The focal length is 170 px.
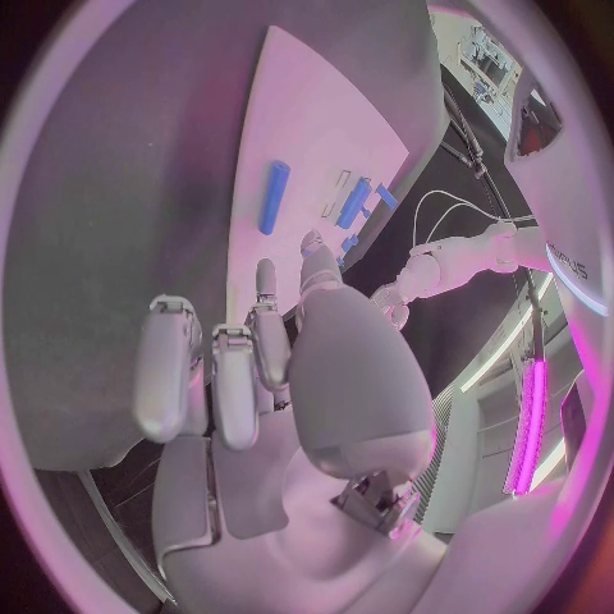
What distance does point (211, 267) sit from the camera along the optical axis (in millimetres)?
143

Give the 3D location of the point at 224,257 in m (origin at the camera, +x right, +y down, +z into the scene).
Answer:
(-0.070, -0.035, 0.148)

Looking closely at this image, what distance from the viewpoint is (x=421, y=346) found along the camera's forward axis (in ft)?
3.299

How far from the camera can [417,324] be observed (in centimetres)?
97.5

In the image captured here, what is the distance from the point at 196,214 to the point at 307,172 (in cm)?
10.0

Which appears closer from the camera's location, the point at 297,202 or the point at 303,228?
the point at 297,202

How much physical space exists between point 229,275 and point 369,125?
0.666 feet

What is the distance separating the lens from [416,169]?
0.434 metres

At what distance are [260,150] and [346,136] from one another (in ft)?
0.319

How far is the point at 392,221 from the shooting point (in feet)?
2.314

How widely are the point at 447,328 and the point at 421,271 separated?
32.00 inches

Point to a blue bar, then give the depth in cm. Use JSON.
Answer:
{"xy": [273, 195], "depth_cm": 11.6}

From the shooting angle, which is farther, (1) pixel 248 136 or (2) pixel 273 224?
(2) pixel 273 224

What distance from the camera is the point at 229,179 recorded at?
9.9cm

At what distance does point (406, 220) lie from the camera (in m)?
0.663

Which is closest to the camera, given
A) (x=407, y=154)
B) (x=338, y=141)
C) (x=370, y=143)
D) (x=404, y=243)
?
(x=338, y=141)

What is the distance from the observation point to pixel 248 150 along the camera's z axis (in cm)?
8.9

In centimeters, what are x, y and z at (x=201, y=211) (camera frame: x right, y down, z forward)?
(-6.7, -5.1, 9.9)
